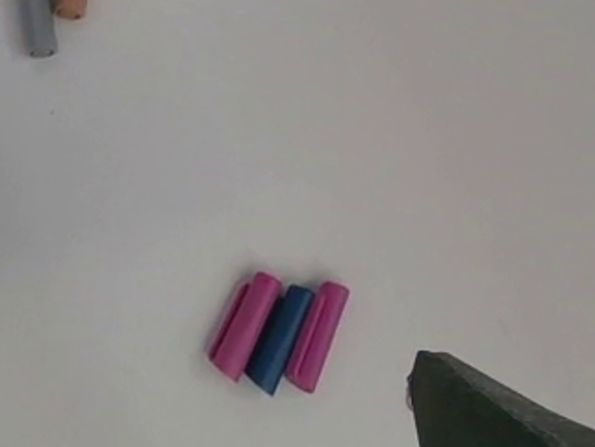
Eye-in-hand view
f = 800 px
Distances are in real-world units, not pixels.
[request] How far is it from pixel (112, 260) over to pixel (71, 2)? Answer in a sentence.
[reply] Measured in 3D, the distance from pixel (112, 260) to pixel (71, 2) is 0.102 m.
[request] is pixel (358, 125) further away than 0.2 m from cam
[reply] yes
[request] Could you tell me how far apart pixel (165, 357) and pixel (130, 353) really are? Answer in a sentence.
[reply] Taking depth into account, pixel (165, 357) and pixel (130, 353) are 0.014 m apart.
